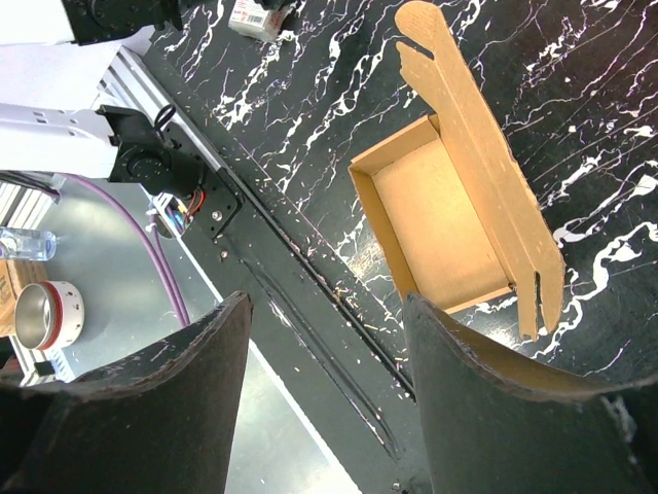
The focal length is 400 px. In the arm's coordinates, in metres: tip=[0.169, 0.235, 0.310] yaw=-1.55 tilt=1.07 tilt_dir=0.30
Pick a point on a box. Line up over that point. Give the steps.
Box: at (450, 206)
Spot straight below the gripper: (466, 303)
Error right in the picture ≈ -0.010 m
Error up in the picture ≈ 0.101 m
Picture right, in the arm's axes = (cos(yaw), sin(yaw)) = (cos(-1.55), sin(-1.55)) = (0.021, -1.000)
Picture up, in the arm's axes = (-sin(yaw), cos(yaw)) = (1.000, 0.021)
Move = error right × picture right + error up × picture up = -0.010 × (0.021, -1.000) + 0.101 × (1.000, 0.021) = (0.101, 0.012) m
New position = tip + move = (0.169, 0.235) + (0.101, 0.012) = (0.270, 0.247) m
Length of the move = √(0.101² + 0.012²) = 0.102 m
Lined up already (within 0.02 m)? 0.102 ≥ 0.02, so no
